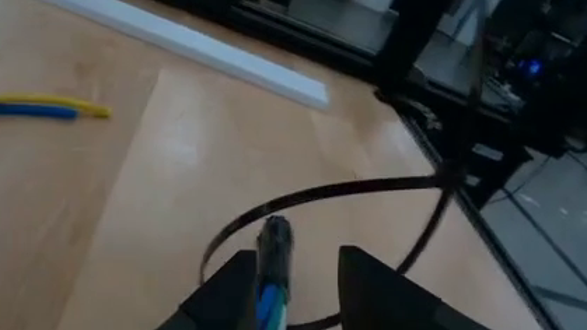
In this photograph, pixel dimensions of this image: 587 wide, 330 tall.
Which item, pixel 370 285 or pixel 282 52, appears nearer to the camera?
pixel 370 285

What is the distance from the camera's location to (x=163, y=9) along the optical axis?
1.543 feet

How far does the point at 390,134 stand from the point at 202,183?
0.249 meters

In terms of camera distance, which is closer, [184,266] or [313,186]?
[184,266]

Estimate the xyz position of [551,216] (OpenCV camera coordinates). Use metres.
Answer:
(1.556, 0.315, 2.882)

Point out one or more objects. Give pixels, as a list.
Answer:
- bundled cables (266, 305)

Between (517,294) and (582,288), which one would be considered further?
(582,288)

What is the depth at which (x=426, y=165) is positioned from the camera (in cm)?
41.6

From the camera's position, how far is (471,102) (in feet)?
2.015

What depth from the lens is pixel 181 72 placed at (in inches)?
14.02

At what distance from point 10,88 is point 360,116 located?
0.305 metres

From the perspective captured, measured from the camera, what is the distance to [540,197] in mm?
3093

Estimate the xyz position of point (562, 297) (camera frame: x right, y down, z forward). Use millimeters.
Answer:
(1153, 573, 2023)

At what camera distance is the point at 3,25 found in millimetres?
293

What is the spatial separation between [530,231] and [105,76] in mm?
2640

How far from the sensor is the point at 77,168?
0.673 feet

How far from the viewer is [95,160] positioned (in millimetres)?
216

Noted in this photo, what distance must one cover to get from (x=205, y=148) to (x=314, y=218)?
7.8cm
